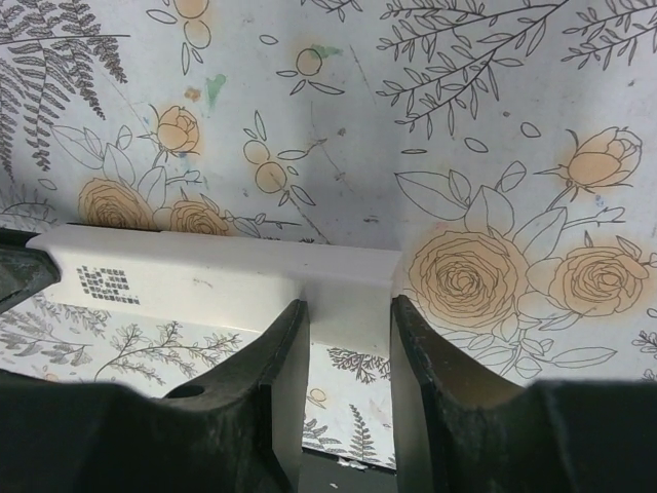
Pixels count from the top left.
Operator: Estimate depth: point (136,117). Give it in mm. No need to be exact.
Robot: 169
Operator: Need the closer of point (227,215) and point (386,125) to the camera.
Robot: point (386,125)
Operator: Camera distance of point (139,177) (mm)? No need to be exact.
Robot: 181
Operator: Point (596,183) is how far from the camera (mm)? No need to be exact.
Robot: 125
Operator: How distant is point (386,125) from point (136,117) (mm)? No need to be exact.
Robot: 95
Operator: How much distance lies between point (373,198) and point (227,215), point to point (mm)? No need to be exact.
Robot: 60
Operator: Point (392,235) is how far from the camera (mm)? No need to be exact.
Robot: 155
